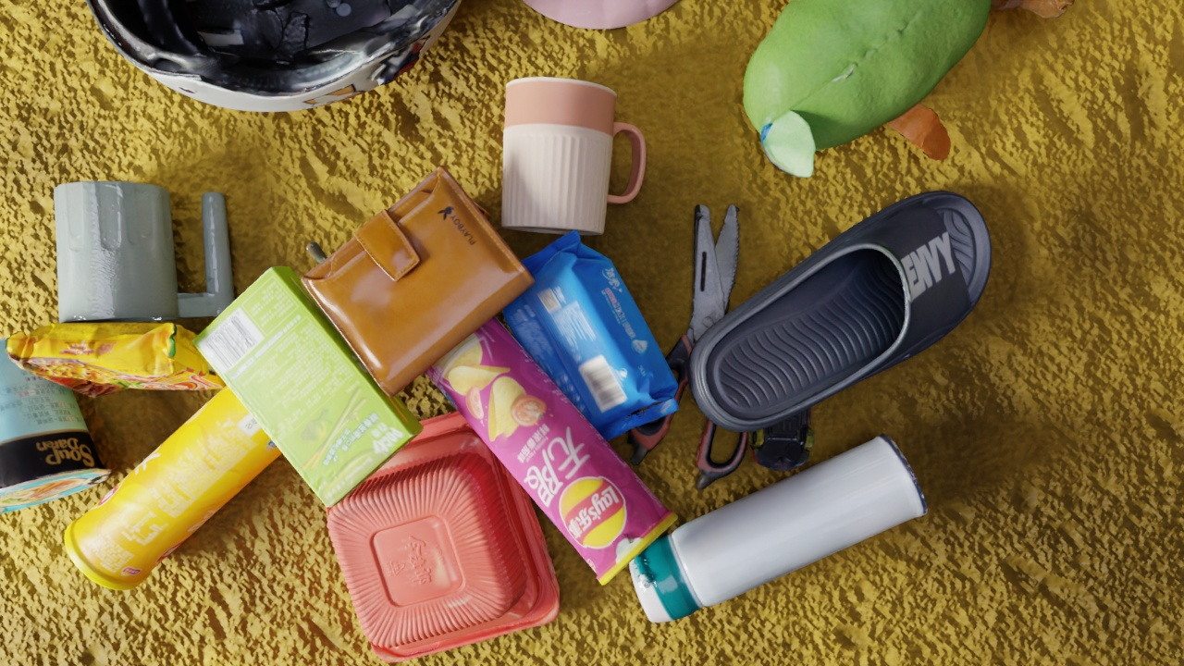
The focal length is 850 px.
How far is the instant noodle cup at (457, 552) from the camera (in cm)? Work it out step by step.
Edges: (425, 420), (499, 636)
Real size parallel to the image plane ≈ 17.6 cm
Size in the image = √((499 - 425)² + (636 - 420)²) = 228 px
Distance = focal length · real size / size in the image = 850 · 17.6 / 228 = 65.6 cm
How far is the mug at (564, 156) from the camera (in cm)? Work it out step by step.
Edges: (562, 78), (562, 233)
Real size parallel to the image plane ≈ 11.8 cm
Size in the image = 233 - 78 = 155 px
Distance = focal length · real size / size in the image = 850 · 11.8 / 155 = 64.7 cm
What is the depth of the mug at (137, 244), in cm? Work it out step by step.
Edges: (55, 248), (230, 248)
Real size parallel to the image plane ≈ 13.7 cm
Size in the image = 230 - 55 = 175 px
Distance = focal length · real size / size in the image = 850 · 13.7 / 175 = 66.5 cm
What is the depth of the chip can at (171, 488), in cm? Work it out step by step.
Edges: (82, 573), (254, 418)
Real size parallel to the image plane ≈ 18.1 cm
Size in the image = √((254 - 82)² + (573 - 418)²) = 232 px
Distance = focal length · real size / size in the image = 850 · 18.1 / 232 = 66.3 cm
